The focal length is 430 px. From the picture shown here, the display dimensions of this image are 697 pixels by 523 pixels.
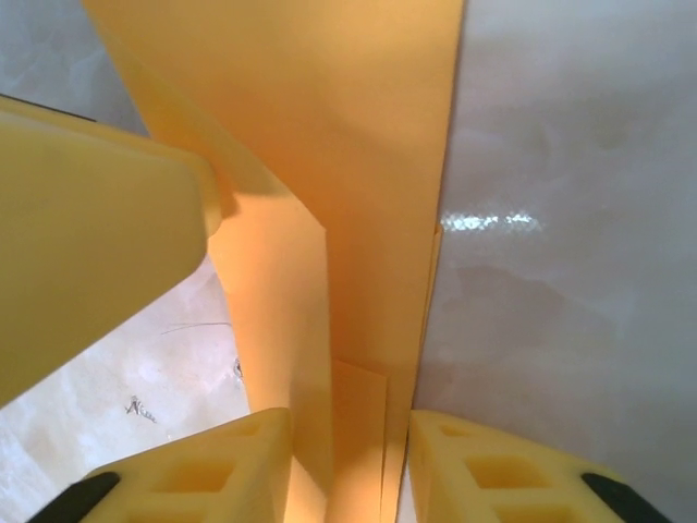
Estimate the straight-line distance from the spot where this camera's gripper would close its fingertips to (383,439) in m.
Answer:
0.008

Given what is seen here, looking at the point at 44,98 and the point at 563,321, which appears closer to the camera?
the point at 563,321

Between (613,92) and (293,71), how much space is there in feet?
0.193

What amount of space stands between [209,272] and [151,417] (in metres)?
0.057

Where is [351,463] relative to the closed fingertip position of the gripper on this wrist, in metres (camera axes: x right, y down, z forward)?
(0.000, 0.011, 0.006)

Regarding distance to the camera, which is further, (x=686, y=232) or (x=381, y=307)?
(x=381, y=307)

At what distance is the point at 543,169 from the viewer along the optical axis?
0.239 feet

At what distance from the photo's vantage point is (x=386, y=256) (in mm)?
87

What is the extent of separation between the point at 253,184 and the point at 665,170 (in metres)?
0.073

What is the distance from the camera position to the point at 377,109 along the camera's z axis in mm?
82

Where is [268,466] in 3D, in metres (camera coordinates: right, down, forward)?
(-0.013, 0.033, 0.070)

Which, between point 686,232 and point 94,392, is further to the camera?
point 94,392

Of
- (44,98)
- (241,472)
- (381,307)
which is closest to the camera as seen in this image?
(241,472)

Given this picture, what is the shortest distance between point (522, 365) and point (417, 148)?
0.045 meters

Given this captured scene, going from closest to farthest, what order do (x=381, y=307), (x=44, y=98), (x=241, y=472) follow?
(x=241, y=472), (x=381, y=307), (x=44, y=98)

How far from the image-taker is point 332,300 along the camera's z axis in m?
0.094

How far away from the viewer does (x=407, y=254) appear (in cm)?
8.5

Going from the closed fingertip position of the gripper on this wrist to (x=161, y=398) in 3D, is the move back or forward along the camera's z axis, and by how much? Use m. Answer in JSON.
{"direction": "forward", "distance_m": 0.038}

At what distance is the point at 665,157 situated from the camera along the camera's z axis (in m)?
0.065

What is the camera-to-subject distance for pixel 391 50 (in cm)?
7.9

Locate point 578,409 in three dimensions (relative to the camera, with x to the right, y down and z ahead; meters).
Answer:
(0.041, 0.025, 0.075)

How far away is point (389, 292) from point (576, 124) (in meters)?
0.045

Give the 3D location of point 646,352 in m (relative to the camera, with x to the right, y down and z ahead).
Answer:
(0.049, 0.014, 0.069)

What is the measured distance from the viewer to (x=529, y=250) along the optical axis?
7.6 centimetres

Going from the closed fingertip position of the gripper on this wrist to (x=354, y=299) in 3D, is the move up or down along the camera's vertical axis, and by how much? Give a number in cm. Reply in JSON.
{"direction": "up", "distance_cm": 2.8}

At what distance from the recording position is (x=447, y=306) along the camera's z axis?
0.084 meters
